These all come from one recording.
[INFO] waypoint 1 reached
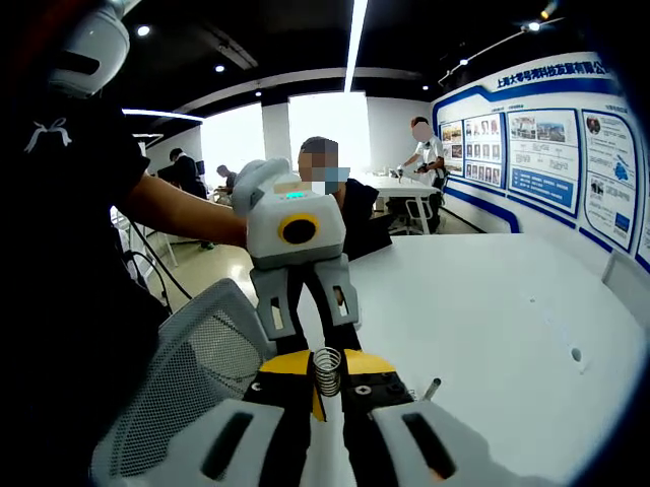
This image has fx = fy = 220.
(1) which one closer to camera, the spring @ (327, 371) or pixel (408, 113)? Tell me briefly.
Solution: It's the spring @ (327, 371).
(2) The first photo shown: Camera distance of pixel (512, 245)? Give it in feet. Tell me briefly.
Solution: Roughly 2.1 feet from the viewpoint.
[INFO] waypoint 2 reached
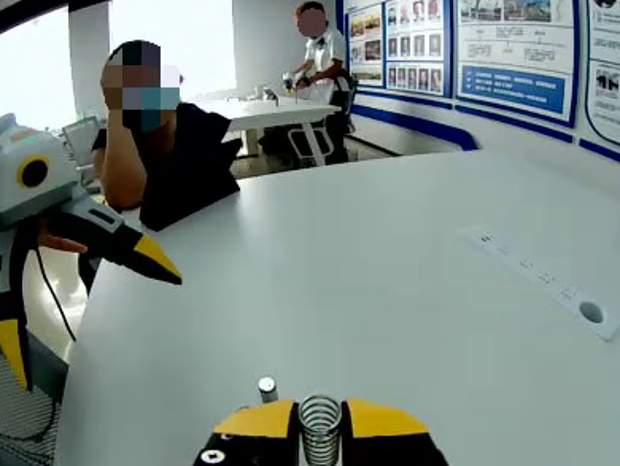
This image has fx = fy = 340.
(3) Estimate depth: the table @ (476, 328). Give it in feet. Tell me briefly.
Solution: Approximately 1.0 feet.
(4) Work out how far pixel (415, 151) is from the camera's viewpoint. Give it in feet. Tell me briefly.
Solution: Estimated at 10.9 feet.
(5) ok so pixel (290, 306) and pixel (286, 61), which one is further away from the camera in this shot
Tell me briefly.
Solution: Pixel (286, 61) is the more distant one.
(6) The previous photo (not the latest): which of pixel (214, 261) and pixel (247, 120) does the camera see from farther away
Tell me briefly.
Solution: That's pixel (247, 120).
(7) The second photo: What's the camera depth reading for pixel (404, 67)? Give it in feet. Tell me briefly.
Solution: Its depth is about 10.2 feet.
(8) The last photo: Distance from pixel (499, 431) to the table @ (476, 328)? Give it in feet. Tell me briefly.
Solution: Approximately 0.4 feet.
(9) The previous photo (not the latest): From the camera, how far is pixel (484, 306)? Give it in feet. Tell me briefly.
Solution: Pixel (484, 306) sits about 1.2 feet away.
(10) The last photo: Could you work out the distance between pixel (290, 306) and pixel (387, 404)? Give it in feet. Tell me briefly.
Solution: I get 0.5 feet.
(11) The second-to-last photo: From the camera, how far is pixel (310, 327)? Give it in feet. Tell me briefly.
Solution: Approximately 1.3 feet.
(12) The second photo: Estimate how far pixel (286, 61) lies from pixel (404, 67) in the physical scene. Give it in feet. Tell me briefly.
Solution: I'd say 5.9 feet.
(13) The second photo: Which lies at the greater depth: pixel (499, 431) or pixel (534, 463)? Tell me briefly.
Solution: Pixel (499, 431) is the farther one.
